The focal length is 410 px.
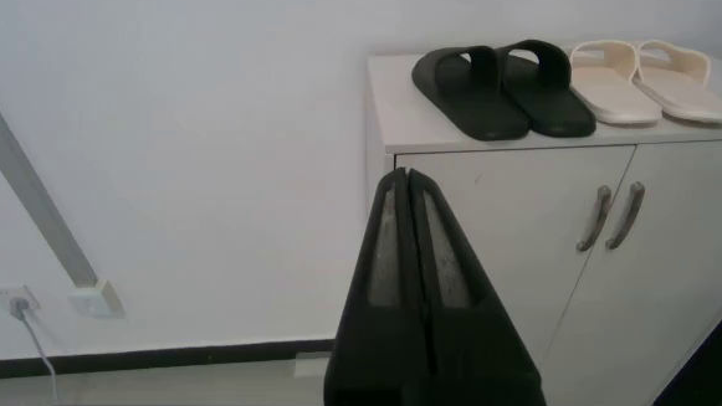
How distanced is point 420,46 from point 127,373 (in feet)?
2.470

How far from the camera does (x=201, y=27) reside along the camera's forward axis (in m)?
0.431

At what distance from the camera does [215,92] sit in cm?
47.0

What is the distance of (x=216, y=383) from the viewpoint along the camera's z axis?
2.401 feet

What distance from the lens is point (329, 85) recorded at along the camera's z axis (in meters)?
0.473

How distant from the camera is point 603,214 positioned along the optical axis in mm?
328

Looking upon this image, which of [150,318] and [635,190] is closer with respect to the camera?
[635,190]

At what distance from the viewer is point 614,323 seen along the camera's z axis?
43.9 centimetres

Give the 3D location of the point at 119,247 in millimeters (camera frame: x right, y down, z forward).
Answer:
(-347, 64, 589)

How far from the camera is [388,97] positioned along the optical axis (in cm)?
34.5

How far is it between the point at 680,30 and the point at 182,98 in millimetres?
604

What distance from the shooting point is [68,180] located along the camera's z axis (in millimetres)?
522

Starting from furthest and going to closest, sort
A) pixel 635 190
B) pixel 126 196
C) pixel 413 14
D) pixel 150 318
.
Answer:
pixel 150 318 → pixel 126 196 → pixel 413 14 → pixel 635 190

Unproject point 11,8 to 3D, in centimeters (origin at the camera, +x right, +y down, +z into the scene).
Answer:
(-35.2, -19.7, 41.2)

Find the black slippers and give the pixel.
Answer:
(506,90)

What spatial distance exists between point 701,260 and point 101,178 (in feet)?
2.258

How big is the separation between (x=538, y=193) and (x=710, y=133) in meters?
0.137

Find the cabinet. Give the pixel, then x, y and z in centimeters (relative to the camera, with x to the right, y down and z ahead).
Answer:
(500,220), at (11.4, 1.4, 32.8)

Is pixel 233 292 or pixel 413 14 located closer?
pixel 413 14
